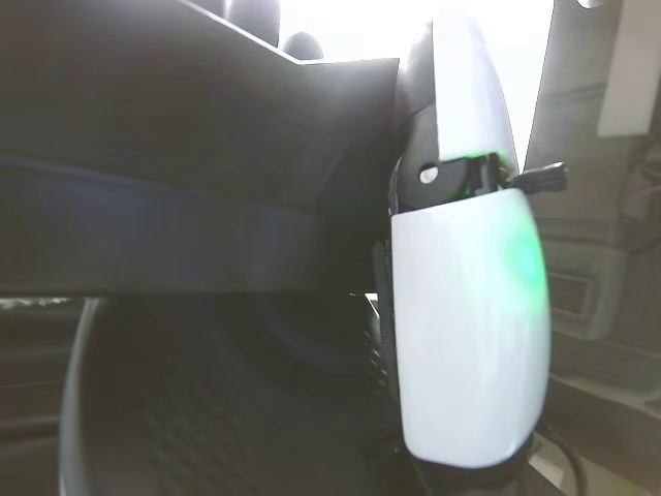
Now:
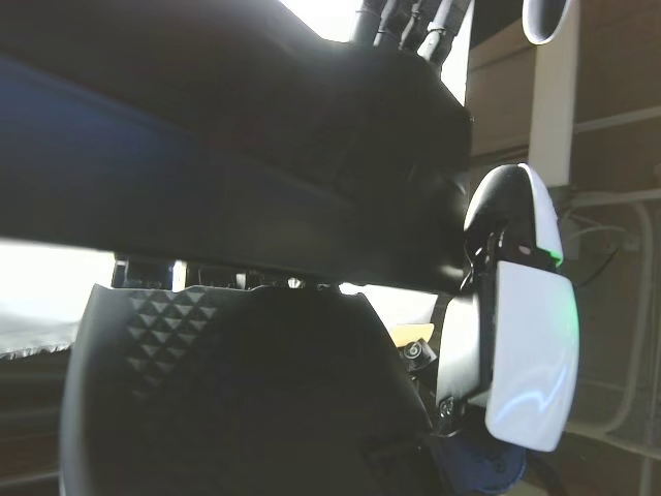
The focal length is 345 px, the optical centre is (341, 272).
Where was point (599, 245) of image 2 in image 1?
out of view
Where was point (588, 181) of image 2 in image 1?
out of view
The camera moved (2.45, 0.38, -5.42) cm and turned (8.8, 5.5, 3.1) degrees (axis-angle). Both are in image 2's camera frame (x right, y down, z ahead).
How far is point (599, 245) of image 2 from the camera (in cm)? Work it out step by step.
Same point in image 1: out of view, so can't triangulate
Estimated depth ≈ 198.6 cm
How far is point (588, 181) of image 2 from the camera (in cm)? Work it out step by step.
Same point in image 1: out of view, so can't triangulate
Estimated depth ≈ 201.1 cm
